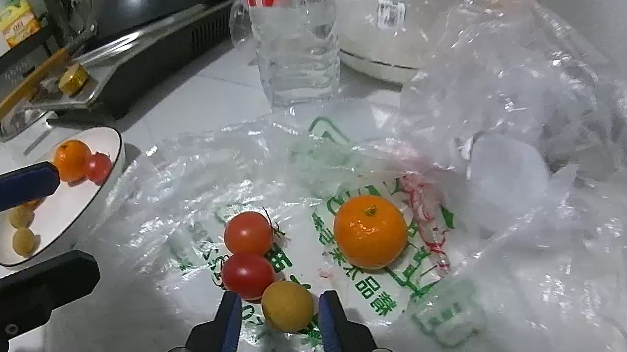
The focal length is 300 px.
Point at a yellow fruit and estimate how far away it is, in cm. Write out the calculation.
Location: (287, 312)
Edges: (276, 329), (299, 284)
Size in the image = √((299 - 276)² + (329 - 284)²) = 51 px
Real size ≈ 2.4 cm
Depth = focal length × real size / size in the image = 300 × 2.4 / 51 = 14.1 cm
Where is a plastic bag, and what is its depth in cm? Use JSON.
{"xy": [381, 301], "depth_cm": 14.9}
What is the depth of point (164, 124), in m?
0.305
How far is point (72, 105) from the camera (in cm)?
27.7
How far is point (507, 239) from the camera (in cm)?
11.7
